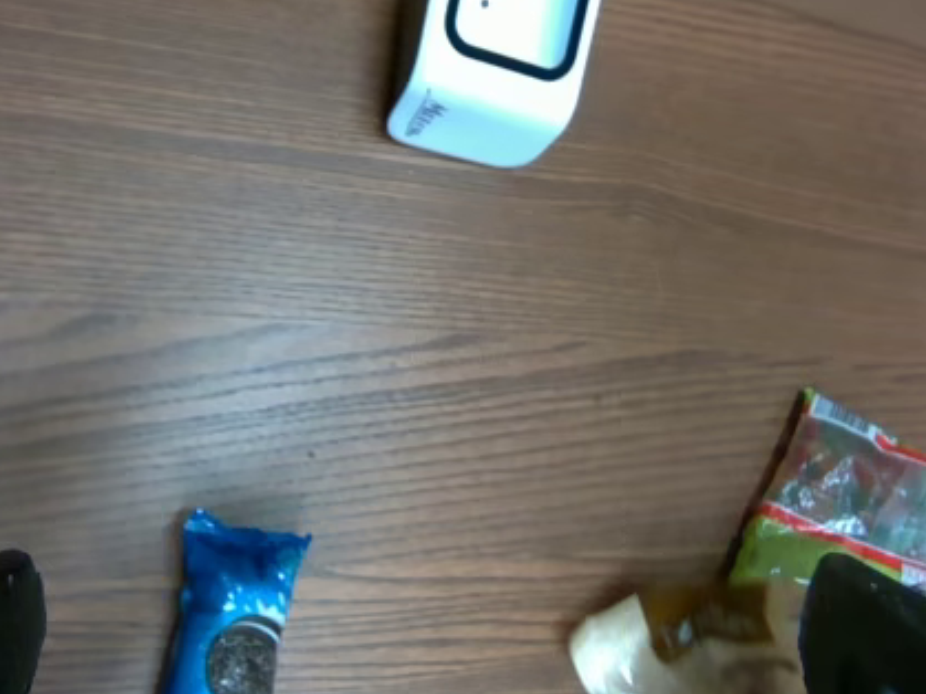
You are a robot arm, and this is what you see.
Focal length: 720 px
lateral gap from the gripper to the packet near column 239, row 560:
Left 0.07 metres
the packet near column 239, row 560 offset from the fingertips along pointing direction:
0.17 metres
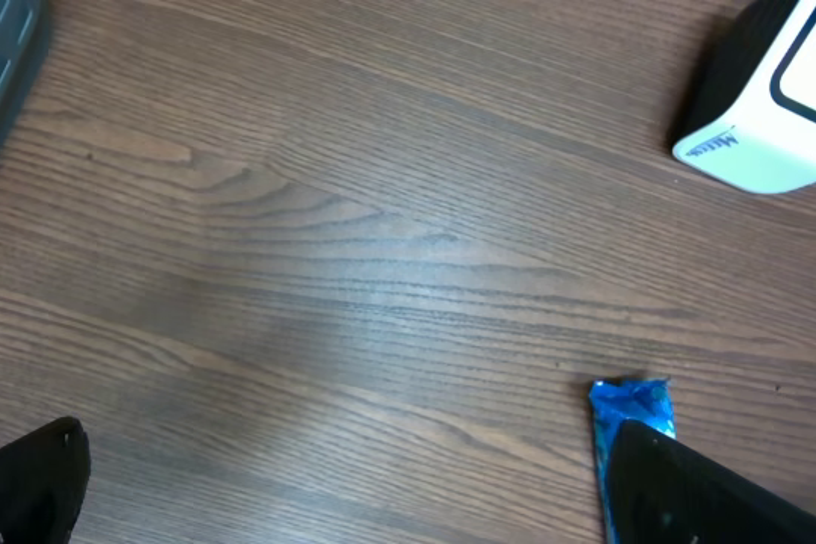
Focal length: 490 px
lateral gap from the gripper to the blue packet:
Right 0.20 metres
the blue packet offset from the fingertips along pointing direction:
0.19 metres
